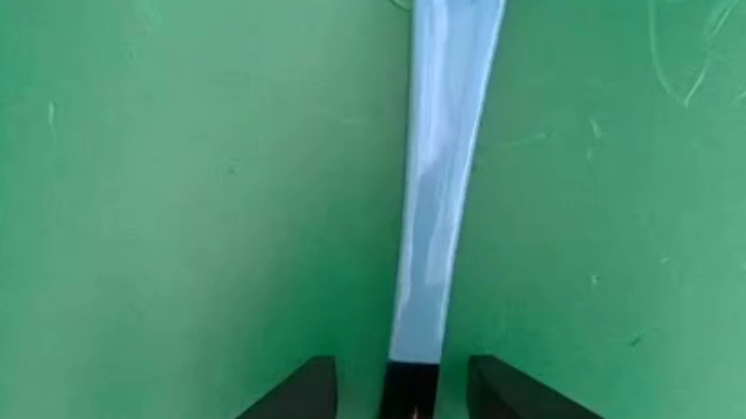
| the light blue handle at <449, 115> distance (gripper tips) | 5 centimetres. |
